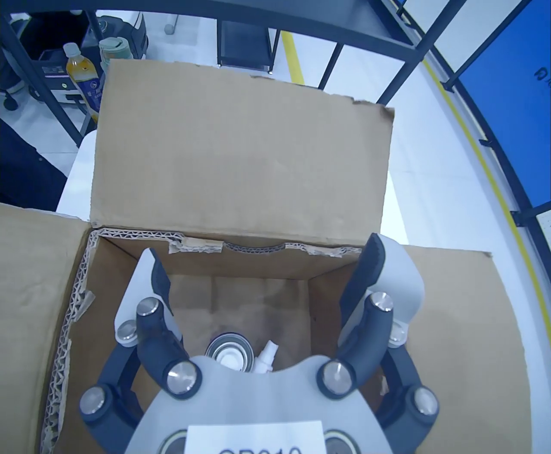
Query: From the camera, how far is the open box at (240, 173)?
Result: Roughly 159 millimeters.
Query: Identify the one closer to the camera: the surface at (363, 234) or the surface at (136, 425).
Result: The surface at (136, 425).
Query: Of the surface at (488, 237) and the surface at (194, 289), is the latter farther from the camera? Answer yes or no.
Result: No.
